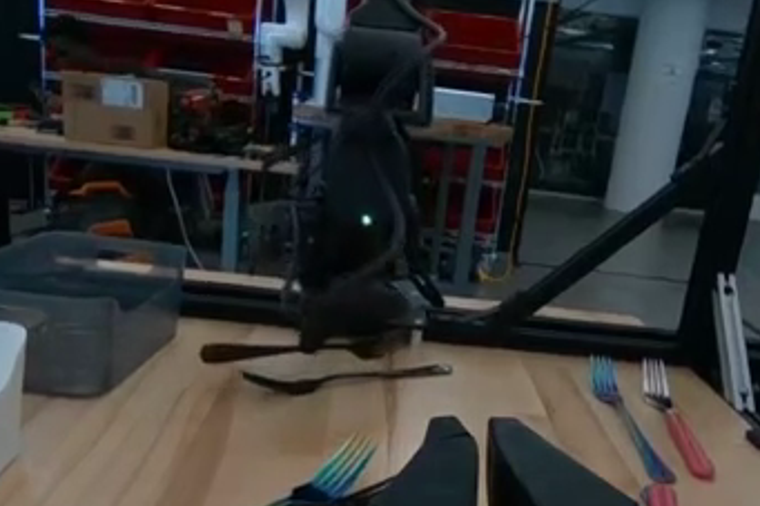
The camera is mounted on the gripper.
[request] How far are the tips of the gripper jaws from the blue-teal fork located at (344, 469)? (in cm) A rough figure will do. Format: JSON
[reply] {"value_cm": 38}
